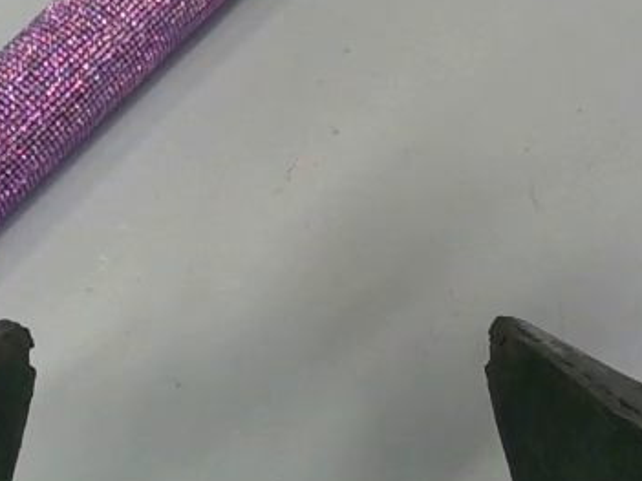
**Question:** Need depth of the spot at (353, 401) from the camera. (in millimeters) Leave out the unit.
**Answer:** 235

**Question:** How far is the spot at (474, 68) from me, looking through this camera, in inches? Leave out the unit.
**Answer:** 11.9

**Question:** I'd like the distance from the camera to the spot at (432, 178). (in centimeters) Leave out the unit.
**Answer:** 27.6

